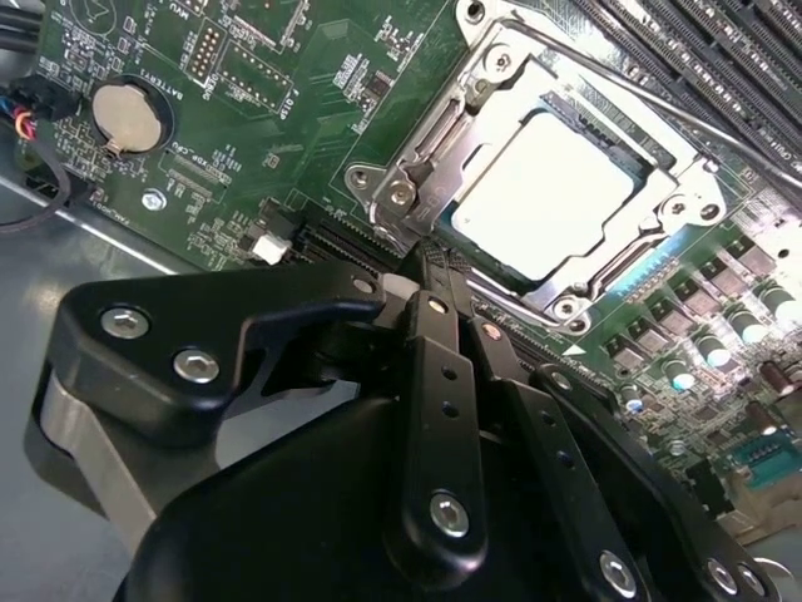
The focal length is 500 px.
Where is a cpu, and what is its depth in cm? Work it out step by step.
Position in the image: (562, 188)
Edges: (500, 260), (591, 143)
Size in the image = √((591 - 500)² + (260 - 143)²) = 148 px
True size ≈ 4.3 cm
Distance = focal length · true size / size in the image = 500 · 4.3 / 148 = 14.5 cm
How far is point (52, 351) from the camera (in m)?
0.069
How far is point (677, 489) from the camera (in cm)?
9.5
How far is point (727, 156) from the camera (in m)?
0.143
